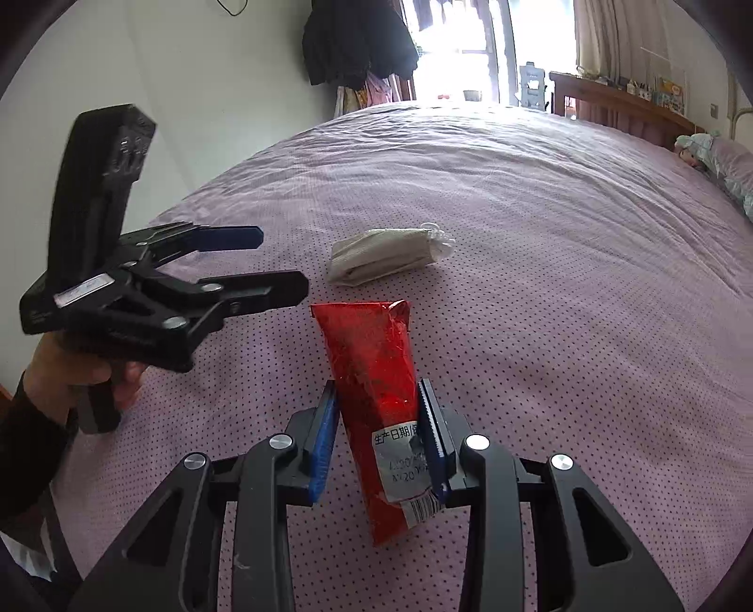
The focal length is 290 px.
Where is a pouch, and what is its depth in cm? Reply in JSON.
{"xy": [386, 259], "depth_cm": 19.4}
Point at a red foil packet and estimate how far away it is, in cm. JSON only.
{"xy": [371, 357], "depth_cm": 10.7}
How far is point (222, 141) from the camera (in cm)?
122.5
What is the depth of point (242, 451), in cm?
13.4
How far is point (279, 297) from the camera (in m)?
0.129
